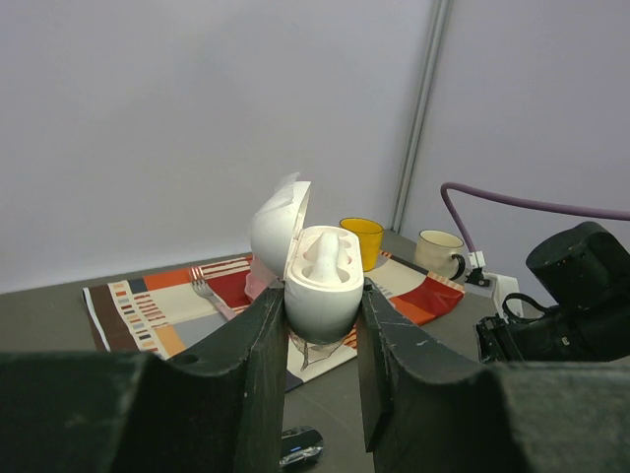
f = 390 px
In this picture, how far from the camera is pixel (228, 448)?
[a] 2.4 in
[b] 21.3 in
[c] 10.3 in
[d] 5.0 in
Answer: a
In this picture, how far from the camera is pixel (336, 286)?
[a] 4.4 in
[b] 13.8 in
[c] 7.8 in
Answer: a
In this picture, how far from the camera is pixel (271, 57)?
[a] 40.3 in
[b] 27.9 in
Answer: b
In this picture, how far from the camera is pixel (250, 443)?
[a] 2.7 in
[b] 1.3 in
Answer: a
In this picture, how far from the camera is pixel (374, 232)?
[a] 30.9 in
[b] 16.9 in
[c] 56.5 in
[d] 103.4 in
Answer: a
In this picture, how far from the camera is pixel (79, 235)?
[a] 39.3 in
[b] 24.3 in
Answer: b
What's the 3D distance pixel (228, 448) to pixel (374, 232)?
[a] 29.0 in
[b] 13.3 in
Answer: a
